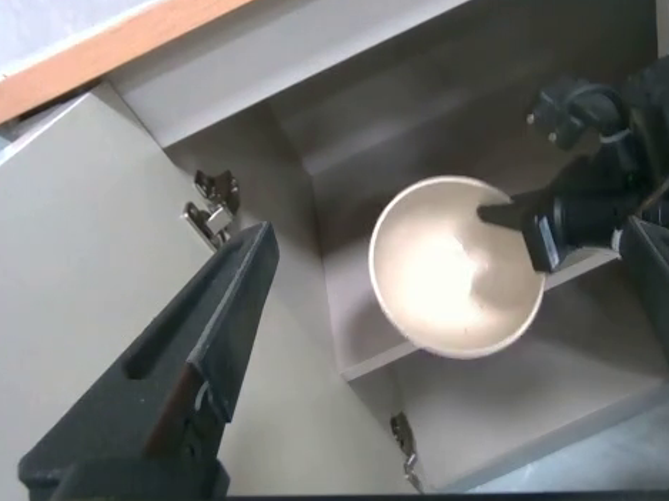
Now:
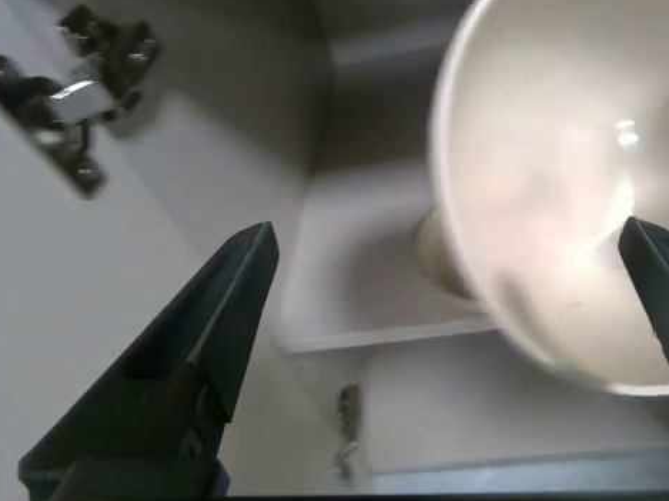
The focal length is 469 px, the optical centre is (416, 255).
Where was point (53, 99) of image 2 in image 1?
[208, 221]
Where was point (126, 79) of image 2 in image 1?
[235, 202]
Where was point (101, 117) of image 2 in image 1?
[226, 228]
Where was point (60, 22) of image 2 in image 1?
[194, 181]
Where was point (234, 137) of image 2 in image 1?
[277, 234]
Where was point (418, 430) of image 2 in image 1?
[458, 439]
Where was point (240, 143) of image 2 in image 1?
[281, 238]
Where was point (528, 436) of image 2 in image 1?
[546, 414]
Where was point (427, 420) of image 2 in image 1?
[462, 429]
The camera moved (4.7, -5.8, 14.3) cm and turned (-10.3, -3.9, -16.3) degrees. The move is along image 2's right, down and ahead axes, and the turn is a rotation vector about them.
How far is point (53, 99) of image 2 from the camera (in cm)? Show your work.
Match in image 1: (208, 221)
Lens distortion: small
Without the rotation = (208, 221) rotated by (10.3, 3.9, 16.3) degrees = (267, 83)
Disparity in x = 267 − 53 = 214 px
Pixels from centre = 267 − 416 = -149 px
Depth = (focal length × move right − pixels from centre × move ahead) / disparity = (469 × 4.7 − (-149) × 14.3) / 214 = (2204.3 − (-2130.7)) / 214 = 4335 / 214 = 20.3 cm
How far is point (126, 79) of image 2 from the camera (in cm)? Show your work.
Match in image 1: (235, 202)
Lens distortion: small
Without the rotation = (235, 202) rotated by (10.3, 3.9, 16.3) degrees = (298, 71)
Disparity in x = 298 − 126 = 172 px
Pixels from centre = 298 − 416 = -118 px
Depth = (focal length × move right − pixels from centre × move ahead) / disparity = (469 × 4.7 − (-118) × 14.3) / 172 = (2204.3 − (-1687.4)) / 172 = 3891.7 / 172 = 22.6 cm
